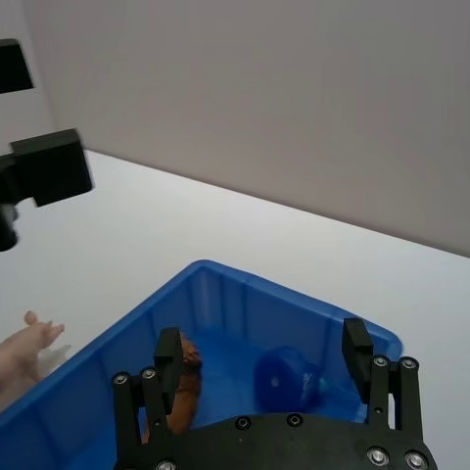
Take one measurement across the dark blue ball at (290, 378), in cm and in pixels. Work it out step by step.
Physical size ≈ 4.9 cm
Opposite edges: (253, 380), (319, 377)
Size in pixels = √((319 − 253)² + (380 − 377)²) = 66 px
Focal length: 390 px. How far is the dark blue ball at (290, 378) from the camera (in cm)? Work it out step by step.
Depth = focal length × physical size / size in pixels = 390 × 4.9 / 66 = 29.0 cm
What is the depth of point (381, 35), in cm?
40.2
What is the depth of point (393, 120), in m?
0.44
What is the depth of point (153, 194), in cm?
59.0
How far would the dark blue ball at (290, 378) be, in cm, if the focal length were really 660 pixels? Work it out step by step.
Depth = focal length × physical size / size in pixels = 660 × 4.9 / 66 = 49.0 cm
